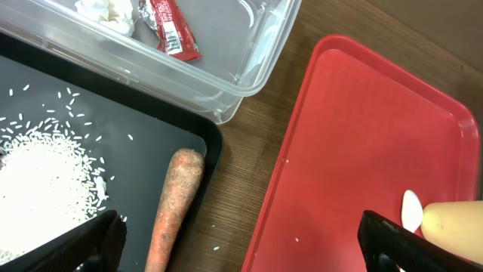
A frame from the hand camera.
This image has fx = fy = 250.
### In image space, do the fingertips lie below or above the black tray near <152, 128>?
Below.

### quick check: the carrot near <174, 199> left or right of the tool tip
left

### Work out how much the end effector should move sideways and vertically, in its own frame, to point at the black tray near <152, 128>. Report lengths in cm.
9.5 left, then 3.6 down

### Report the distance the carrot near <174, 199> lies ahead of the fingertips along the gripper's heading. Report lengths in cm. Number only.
10.7

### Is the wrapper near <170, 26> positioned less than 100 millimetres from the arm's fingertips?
No.

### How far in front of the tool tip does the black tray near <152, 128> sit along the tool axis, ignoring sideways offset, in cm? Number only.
16.7

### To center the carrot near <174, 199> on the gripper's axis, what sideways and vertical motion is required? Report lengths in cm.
6.1 left, then 8.0 down

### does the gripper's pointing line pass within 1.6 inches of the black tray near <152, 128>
No.

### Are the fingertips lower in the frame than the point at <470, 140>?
Yes.

